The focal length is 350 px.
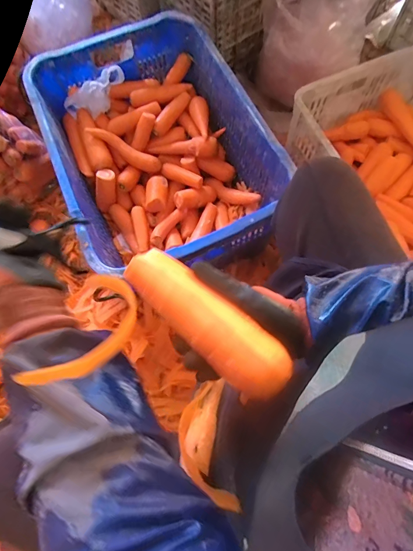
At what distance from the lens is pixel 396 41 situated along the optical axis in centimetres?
119.3

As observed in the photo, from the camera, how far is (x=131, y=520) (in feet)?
0.757

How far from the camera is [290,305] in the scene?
1.102ft

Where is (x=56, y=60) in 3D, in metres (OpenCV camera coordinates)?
(-0.354, -0.508, 0.822)

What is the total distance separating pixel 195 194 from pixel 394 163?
0.494 m

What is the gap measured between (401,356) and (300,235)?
0.972 feet

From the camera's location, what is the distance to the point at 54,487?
0.787 ft

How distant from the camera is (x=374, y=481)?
6.68 inches

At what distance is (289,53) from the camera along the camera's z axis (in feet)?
2.948

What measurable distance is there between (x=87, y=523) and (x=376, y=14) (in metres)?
1.706

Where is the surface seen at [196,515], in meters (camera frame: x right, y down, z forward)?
(-0.007, 0.178, 0.255)

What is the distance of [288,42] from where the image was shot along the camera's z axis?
2.888ft

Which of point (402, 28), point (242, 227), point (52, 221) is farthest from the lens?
point (402, 28)

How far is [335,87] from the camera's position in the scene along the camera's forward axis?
2.640 ft

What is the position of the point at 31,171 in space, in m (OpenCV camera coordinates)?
(-0.456, -0.272, 0.907)

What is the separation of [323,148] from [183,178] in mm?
334

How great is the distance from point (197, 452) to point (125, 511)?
0.558 feet

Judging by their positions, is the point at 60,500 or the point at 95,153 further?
the point at 95,153

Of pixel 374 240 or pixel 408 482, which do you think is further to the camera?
pixel 374 240

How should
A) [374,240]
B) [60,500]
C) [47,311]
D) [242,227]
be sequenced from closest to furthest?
[60,500] < [47,311] < [374,240] < [242,227]

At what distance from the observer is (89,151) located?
33.88 inches

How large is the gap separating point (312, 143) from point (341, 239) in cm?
39.6

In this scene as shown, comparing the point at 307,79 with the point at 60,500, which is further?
the point at 307,79
